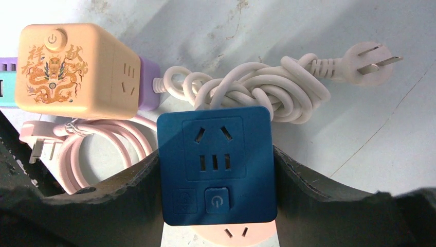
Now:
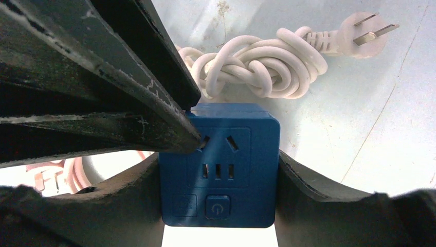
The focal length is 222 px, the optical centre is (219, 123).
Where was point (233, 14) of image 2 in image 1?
[250, 11]
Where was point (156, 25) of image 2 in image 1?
moved
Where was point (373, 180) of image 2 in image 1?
hidden
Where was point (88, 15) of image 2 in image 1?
moved
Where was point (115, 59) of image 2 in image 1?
moved
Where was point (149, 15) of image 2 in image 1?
moved
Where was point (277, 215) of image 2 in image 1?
on the gripper
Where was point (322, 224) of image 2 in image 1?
on the gripper
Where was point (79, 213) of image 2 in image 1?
on the gripper
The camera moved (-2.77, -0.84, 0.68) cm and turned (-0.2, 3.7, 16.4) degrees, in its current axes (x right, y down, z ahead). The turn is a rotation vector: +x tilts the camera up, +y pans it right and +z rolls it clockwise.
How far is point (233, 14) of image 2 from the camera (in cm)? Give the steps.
Same point in image 1: (250, 11)
Lens distortion: small
Without the rotation = (250, 11) rotated by (0.2, -3.7, -16.4) degrees = (203, 8)
Disparity in x = 203 - 233 = -30 px
Pixels from centre = 203 - 219 = -16 px
Depth = (focal length * move right - pixels from centre * move ahead) / disparity = (222 * (-2.77) - (-16) * 0.68) / (-30) = (-614.94 - (-10.88)) / (-30) = -604.06 / (-30) = 20.1 cm
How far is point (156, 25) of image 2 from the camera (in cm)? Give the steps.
Same point in image 1: it moved, so can't triangulate
Depth ~ 8.2 cm
